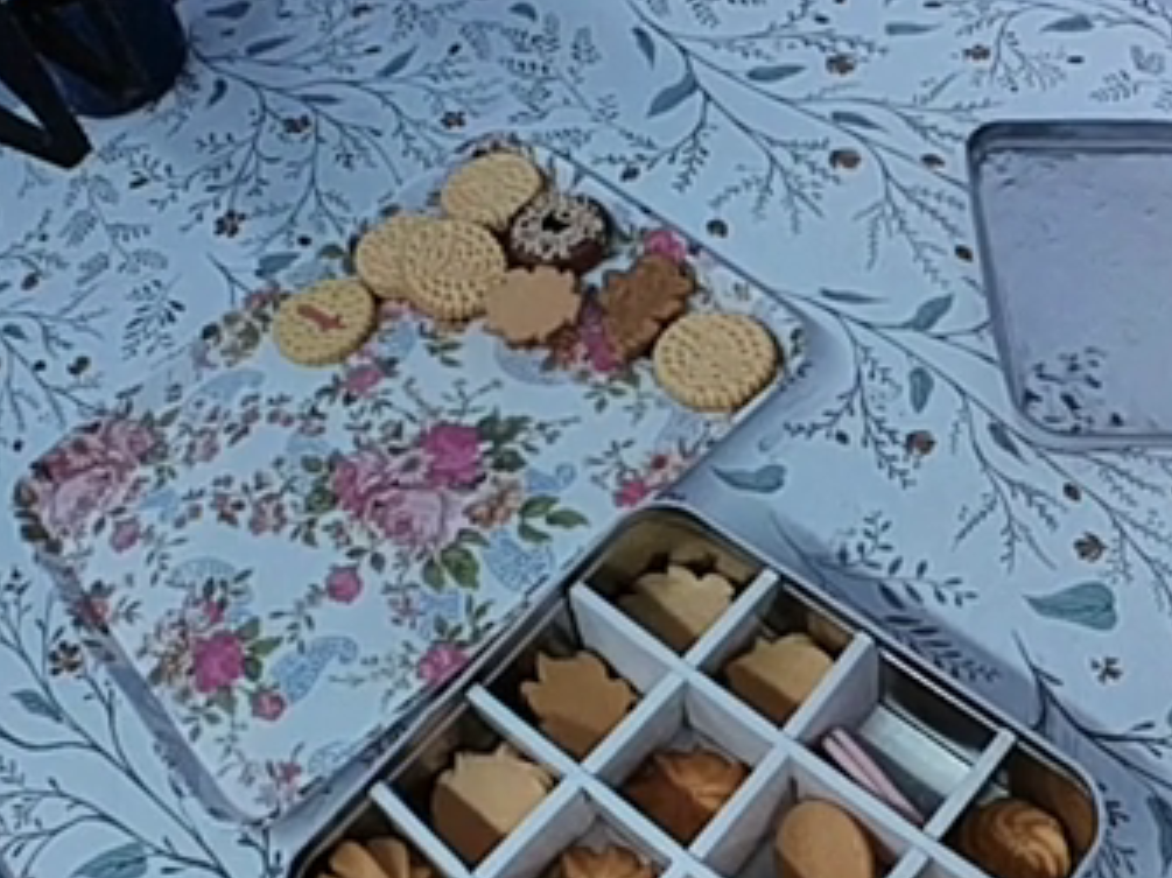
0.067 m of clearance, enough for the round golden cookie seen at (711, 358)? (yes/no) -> Yes
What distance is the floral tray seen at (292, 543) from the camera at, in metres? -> Approx. 0.45 m
